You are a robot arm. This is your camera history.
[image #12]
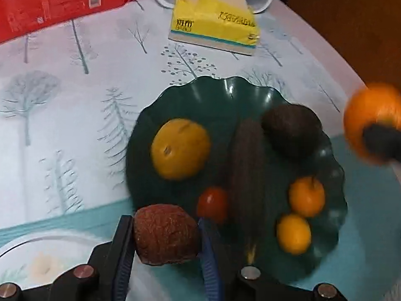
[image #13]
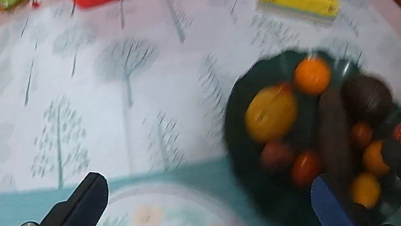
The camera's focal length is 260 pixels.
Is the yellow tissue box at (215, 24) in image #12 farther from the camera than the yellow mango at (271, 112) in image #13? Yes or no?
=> yes
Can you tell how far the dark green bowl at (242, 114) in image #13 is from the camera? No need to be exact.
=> 273 mm
